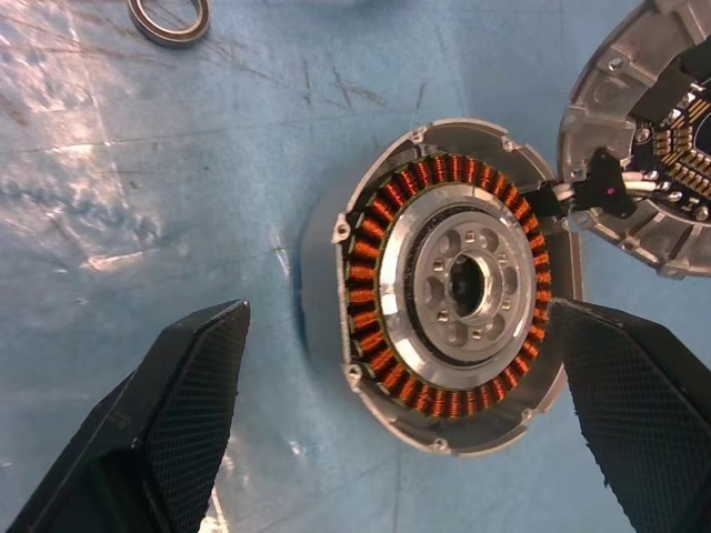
How far away does the motor housing @ (446,289) sit from the point where this was shot in mm? No need to be exact. Return JSON.

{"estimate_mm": 128}

200 mm: is the spot at (684,253) farther than that from the camera? Return JSON.

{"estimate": false}

Which is at less depth: the spot at (248,516) or the spot at (143,471)? Return JSON.

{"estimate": "spot at (143,471)"}

Depth estimate for the spot at (499,481), please. Answer in mm. No need to be exact. Return JSON.

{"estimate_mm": 181}

